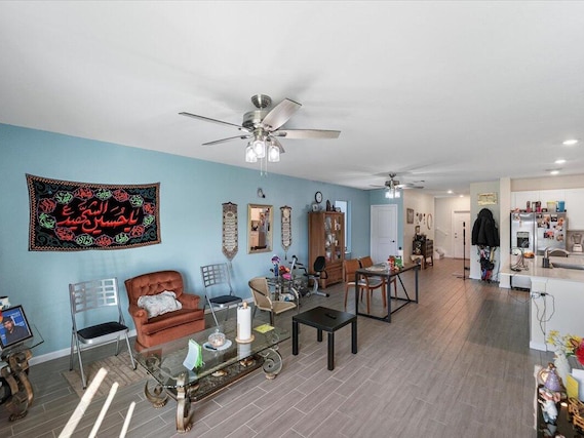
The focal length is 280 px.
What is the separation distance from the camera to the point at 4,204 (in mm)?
2836

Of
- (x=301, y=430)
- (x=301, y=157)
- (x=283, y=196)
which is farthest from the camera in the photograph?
(x=283, y=196)

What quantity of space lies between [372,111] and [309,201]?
4.12 m

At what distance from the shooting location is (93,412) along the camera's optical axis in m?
2.27

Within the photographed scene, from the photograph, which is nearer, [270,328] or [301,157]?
[270,328]

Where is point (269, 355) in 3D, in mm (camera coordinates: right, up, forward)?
(-241, -1451, 3021)

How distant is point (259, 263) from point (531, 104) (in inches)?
173

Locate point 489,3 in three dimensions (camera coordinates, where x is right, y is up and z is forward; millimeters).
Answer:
(892, 976, 1296)

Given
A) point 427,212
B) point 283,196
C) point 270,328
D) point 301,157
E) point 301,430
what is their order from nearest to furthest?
point 301,430
point 270,328
point 301,157
point 283,196
point 427,212

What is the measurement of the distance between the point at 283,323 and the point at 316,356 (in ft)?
3.30

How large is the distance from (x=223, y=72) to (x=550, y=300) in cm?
414

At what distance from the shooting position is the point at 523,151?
388cm

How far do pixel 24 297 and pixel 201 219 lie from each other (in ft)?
7.29

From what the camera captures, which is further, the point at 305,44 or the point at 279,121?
the point at 279,121

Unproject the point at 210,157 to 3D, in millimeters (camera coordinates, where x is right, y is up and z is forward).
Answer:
(-1240, 940, 4332)

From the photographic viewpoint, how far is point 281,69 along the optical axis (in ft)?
5.98

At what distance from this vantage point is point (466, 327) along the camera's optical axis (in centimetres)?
401

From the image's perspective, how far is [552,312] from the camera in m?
3.26

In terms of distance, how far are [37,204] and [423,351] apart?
15.0 ft

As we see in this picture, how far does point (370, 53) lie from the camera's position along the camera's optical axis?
5.50 feet

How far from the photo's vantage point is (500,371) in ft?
9.37

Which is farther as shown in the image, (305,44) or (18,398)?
(18,398)

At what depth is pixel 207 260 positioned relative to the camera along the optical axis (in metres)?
4.58
